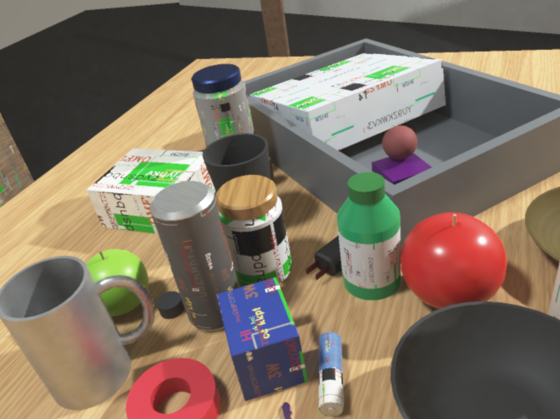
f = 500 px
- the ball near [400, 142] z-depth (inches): 21
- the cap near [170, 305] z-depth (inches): 19
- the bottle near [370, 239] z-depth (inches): 17
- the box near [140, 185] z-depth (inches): 23
